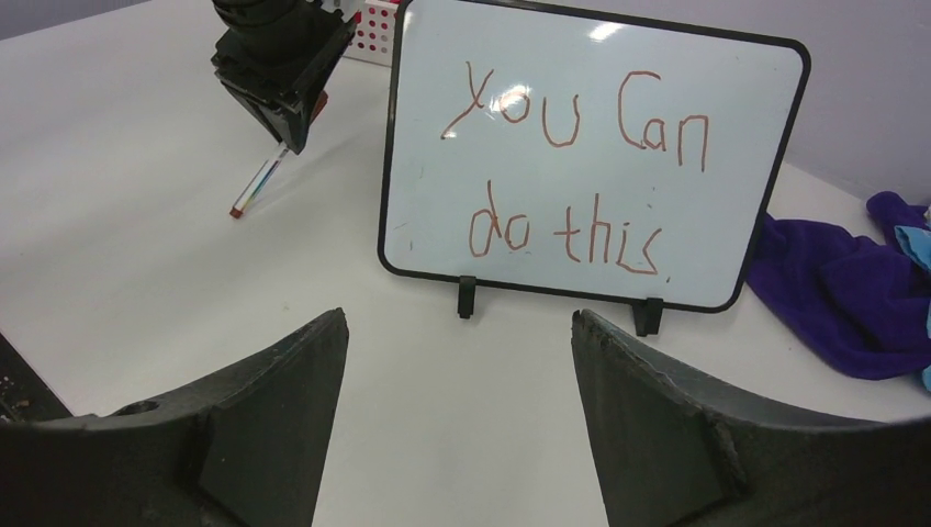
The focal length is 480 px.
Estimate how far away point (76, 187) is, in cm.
41.8
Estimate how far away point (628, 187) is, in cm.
36.3
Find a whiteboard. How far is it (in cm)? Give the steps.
Position in the image: (576, 186)
Opposite edges: (387, 130), (775, 176)
Size in the image = √((775 − 387)² + (176 − 130)²) = 391 px
Real size ≈ 29.6 cm
Depth = focal length × real size ÷ size in the image = 480 × 29.6 ÷ 391 = 36.3 cm
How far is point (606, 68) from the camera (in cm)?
33.9
